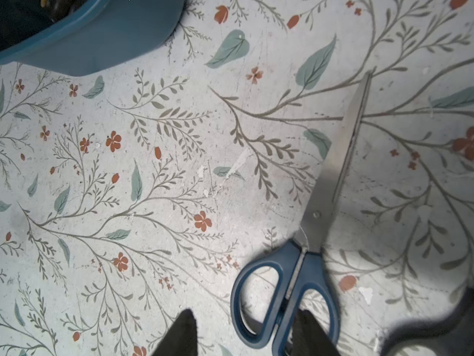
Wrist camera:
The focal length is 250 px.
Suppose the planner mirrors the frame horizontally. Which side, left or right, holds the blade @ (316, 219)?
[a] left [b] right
[a] left
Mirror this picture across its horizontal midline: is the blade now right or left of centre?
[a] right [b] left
[a] right
